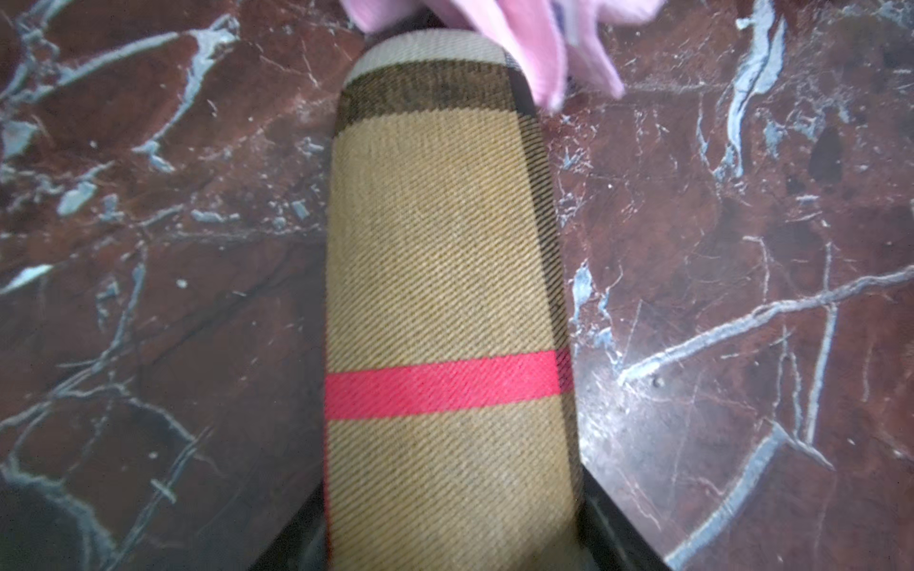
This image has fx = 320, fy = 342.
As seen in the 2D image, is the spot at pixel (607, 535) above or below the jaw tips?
below
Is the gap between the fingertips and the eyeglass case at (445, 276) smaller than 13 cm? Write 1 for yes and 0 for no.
1
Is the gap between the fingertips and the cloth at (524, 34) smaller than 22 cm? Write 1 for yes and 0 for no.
1
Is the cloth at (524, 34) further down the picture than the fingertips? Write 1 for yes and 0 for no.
0
